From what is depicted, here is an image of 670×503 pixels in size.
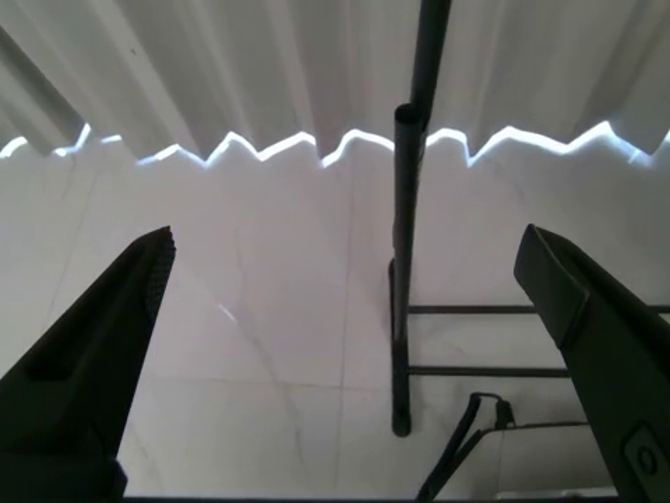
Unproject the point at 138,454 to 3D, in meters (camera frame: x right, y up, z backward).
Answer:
(-0.443, -0.459, -0.984)

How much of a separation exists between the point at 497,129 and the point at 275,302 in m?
0.732

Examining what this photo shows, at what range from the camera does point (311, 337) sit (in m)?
1.065

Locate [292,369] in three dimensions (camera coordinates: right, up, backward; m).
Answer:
(-0.100, -0.273, -1.039)

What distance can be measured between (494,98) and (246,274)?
750mm

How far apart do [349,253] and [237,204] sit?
0.336 meters

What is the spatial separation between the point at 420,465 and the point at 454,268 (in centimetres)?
44.9

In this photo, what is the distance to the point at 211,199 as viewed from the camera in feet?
4.039

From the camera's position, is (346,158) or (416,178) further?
(346,158)

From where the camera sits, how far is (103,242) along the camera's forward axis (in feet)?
3.951

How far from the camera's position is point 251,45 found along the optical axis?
1.024 m

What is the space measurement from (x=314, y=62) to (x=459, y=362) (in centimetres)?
76.7

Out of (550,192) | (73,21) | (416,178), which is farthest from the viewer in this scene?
(550,192)

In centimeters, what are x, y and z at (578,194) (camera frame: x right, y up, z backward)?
(60.5, 14.1, -115.7)

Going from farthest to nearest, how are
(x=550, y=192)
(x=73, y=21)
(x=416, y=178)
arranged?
1. (x=550, y=192)
2. (x=73, y=21)
3. (x=416, y=178)

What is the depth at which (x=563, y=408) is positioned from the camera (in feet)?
3.176

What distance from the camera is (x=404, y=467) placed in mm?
941

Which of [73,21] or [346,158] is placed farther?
[346,158]

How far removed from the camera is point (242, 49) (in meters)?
1.030

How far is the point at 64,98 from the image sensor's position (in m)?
1.184

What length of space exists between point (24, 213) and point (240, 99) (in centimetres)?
72.6

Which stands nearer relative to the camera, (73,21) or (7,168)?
(73,21)

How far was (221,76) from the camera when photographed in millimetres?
1105
